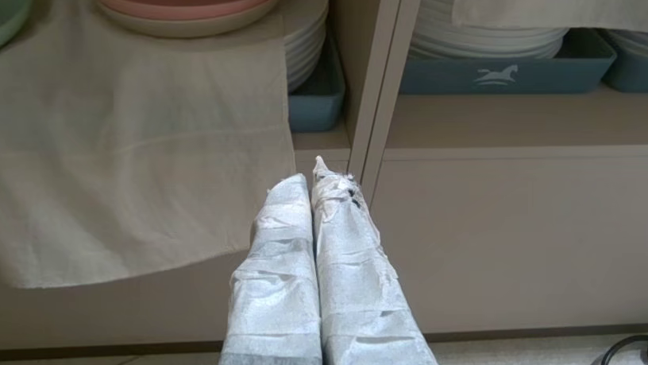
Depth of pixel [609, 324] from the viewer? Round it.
approx. 80 cm
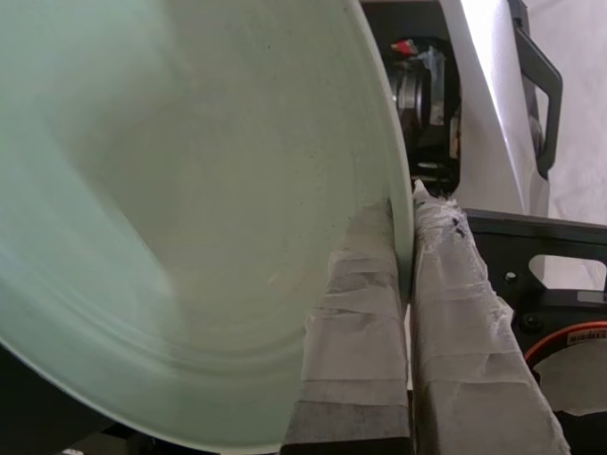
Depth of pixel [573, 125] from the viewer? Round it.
approx. 99 cm
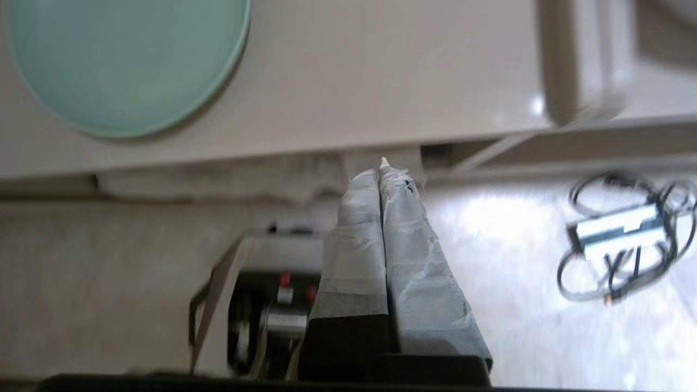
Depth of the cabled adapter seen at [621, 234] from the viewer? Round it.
approx. 101 cm
